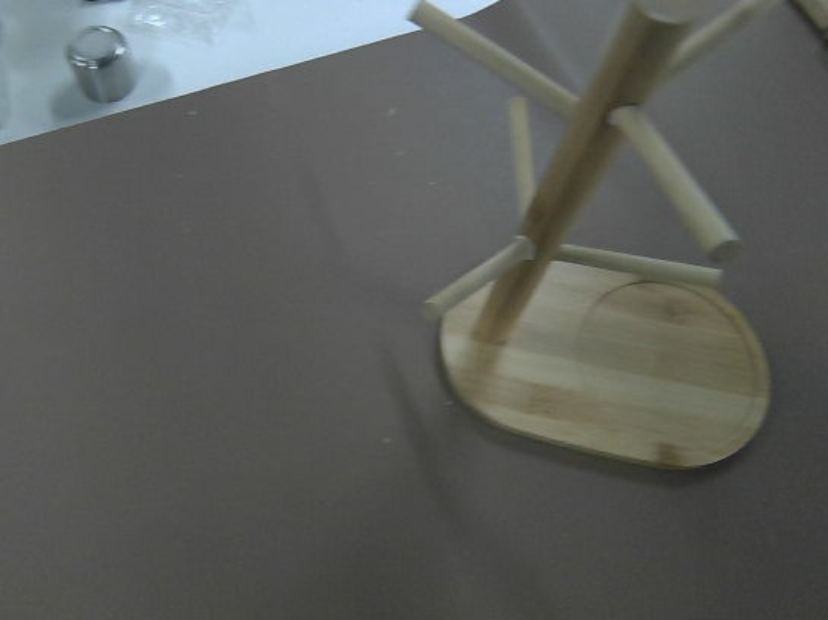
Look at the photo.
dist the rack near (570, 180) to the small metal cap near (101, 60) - 519 mm.
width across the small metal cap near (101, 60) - 58 mm.
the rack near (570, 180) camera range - 316 mm.
